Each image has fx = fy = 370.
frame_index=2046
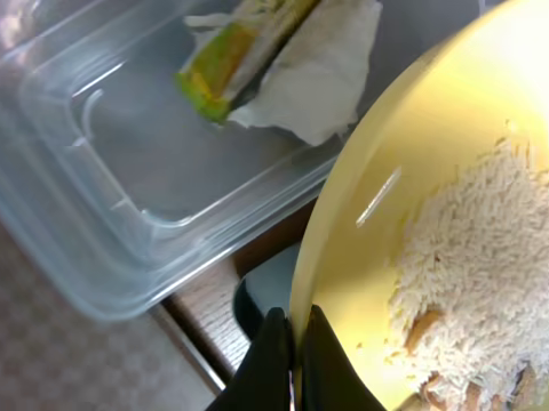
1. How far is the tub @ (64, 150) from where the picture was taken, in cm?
I'd say 23.7 centimetres.
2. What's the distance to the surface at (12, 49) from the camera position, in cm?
Roughly 23.2 centimetres.
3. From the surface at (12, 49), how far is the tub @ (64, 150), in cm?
Roughly 6.8 centimetres in a straight line.
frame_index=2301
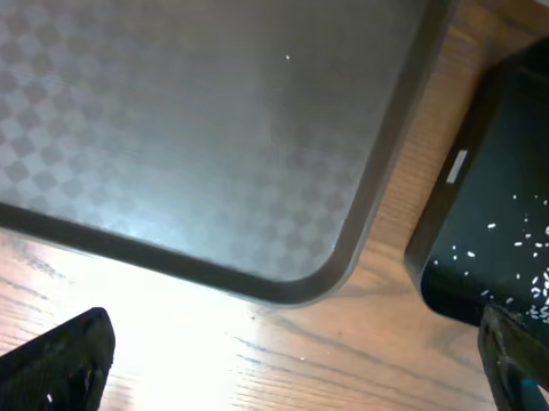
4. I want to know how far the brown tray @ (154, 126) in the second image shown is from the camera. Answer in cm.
24.4 centimetres.
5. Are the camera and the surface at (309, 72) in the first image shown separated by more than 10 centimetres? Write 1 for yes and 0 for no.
1
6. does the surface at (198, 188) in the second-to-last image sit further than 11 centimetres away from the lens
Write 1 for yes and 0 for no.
1
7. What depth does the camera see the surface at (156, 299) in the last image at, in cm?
Roughly 26.7 centimetres.
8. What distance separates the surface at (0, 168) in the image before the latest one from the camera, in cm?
23.7 centimetres or so.
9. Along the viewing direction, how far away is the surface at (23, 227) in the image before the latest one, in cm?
It's roughly 24.2 centimetres from the lens.
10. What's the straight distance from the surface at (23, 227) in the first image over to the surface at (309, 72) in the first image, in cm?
Somewhere around 20.6 centimetres.
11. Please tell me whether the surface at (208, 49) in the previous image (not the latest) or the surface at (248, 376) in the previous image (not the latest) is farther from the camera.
The surface at (208, 49) in the previous image (not the latest) is further away.
